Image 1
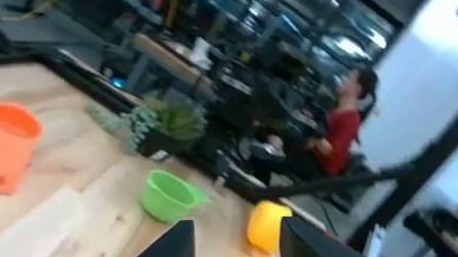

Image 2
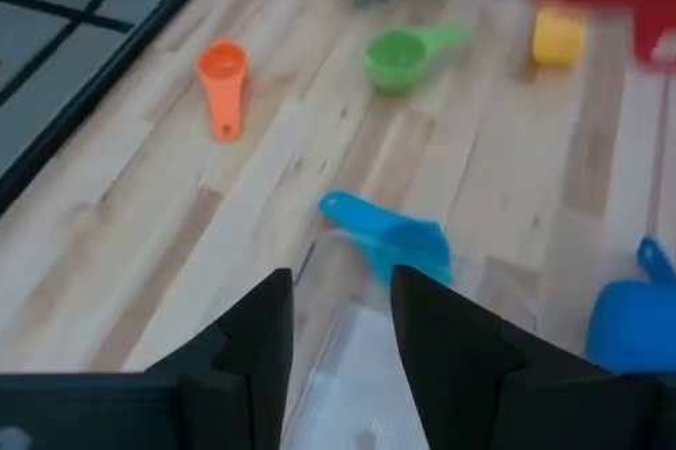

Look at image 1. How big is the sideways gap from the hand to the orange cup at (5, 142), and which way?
left 215 millimetres

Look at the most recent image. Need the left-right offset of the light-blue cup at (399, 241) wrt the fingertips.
right 78 millimetres

